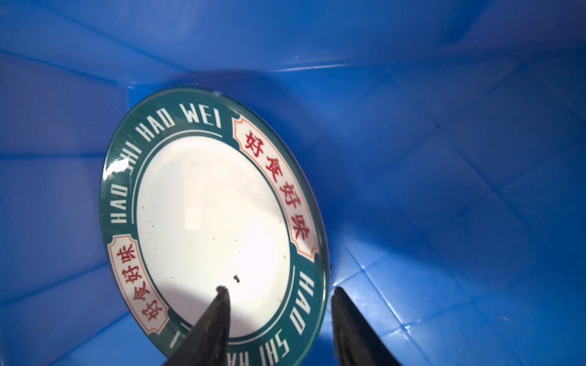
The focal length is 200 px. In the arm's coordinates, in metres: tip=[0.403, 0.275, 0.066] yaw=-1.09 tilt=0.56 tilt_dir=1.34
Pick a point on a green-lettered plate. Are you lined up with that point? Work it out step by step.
Green-lettered plate: at (206, 215)
Where the gripper would land: (298, 271)
Gap right in the image: about -0.074 m
Gap up in the image: about 0.022 m
Image right, in the arm's axes = (cos(yaw), sin(yaw)) = (cos(-1.09), sin(-1.09)) = (0.462, -0.887)
Image up, in the arm's axes = (-sin(yaw), cos(yaw)) = (0.887, 0.462)
Move = gap right * image right + gap up * image up = -0.074 * (0.462, -0.887) + 0.022 * (0.887, 0.462) = (-0.015, 0.076) m
Target = tip + move = (0.403, 0.275) + (-0.015, 0.076) = (0.388, 0.351) m
Length of the move = sqrt((-0.015)^2 + 0.076^2) = 0.077 m
Lined up (within 0.02 m)? 0.077 >= 0.02, so no
